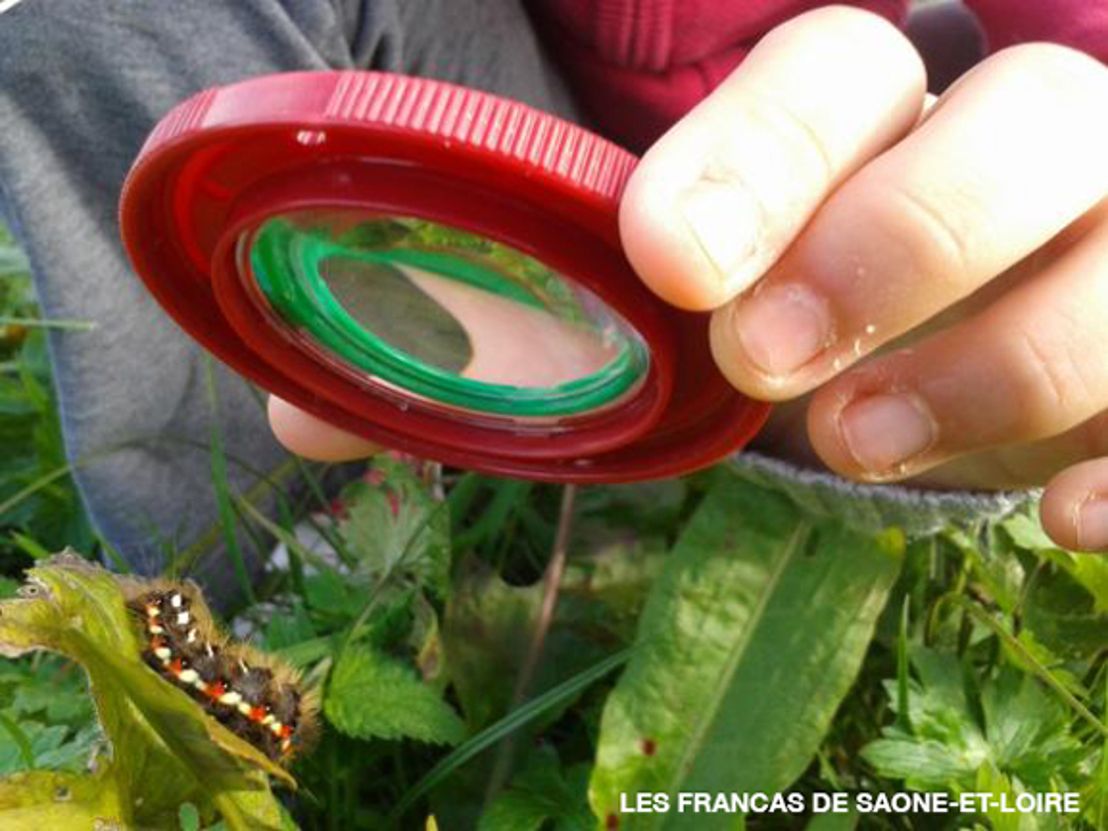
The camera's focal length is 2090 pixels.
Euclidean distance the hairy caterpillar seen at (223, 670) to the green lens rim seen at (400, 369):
4 cm
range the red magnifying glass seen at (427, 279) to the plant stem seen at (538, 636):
6 cm
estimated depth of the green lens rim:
23 cm
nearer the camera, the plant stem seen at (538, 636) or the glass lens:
The glass lens
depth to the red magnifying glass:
21 cm
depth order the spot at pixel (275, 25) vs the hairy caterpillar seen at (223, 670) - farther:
The spot at pixel (275, 25)
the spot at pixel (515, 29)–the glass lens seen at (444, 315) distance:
8 cm
